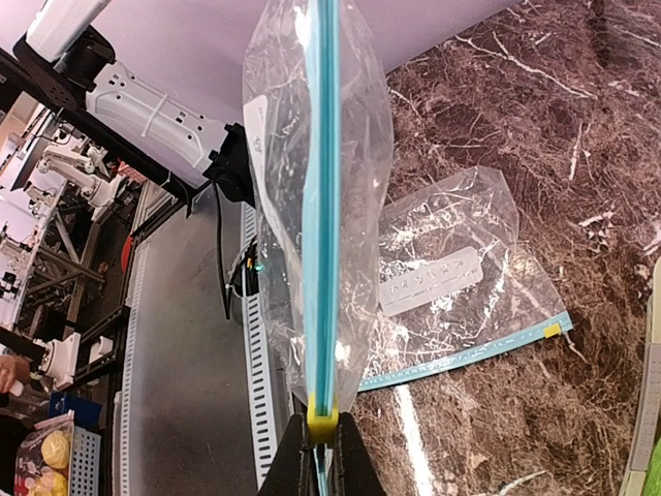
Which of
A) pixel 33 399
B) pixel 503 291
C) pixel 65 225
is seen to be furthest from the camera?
pixel 65 225

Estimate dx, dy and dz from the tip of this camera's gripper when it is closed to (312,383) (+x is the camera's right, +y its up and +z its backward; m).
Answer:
(-0.002, 0.018, 0.009)

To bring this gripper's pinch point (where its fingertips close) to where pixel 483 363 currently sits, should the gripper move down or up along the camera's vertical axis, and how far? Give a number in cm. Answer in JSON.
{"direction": "down", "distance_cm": 5.1}

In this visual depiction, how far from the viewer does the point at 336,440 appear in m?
0.08

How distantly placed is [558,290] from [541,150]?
0.17 m

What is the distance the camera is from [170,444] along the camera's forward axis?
0.47 meters

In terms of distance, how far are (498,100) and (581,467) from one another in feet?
1.40

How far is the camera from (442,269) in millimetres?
324

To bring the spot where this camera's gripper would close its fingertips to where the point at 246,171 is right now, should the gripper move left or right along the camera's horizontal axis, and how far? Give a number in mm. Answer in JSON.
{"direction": "left", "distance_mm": 98}

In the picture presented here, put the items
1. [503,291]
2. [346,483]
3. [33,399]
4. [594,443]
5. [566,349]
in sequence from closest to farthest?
[346,483], [594,443], [566,349], [503,291], [33,399]

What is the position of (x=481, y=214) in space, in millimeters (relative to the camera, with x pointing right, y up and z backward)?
(165, 35, -336)

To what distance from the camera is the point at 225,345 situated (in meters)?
0.49

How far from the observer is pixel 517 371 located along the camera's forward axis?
10.37 inches

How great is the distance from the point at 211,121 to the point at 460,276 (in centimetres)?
35.3

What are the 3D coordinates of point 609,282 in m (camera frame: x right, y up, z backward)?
(0.258, -0.030, -0.242)

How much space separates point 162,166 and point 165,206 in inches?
6.38

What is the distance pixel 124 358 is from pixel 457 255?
0.69 m

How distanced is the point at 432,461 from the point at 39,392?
11.334ft

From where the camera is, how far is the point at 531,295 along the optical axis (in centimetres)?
28.4

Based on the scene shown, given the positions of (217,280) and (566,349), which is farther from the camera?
(217,280)

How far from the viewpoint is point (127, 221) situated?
10.723 ft

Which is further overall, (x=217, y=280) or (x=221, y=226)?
(x=221, y=226)

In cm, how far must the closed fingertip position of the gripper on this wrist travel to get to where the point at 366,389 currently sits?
26.4

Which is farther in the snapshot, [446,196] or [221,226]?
[221,226]

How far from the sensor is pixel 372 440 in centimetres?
31.0

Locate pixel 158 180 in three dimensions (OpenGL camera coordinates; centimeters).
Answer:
(-35.7, 15.1, -71.6)

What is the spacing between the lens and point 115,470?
0.52 m
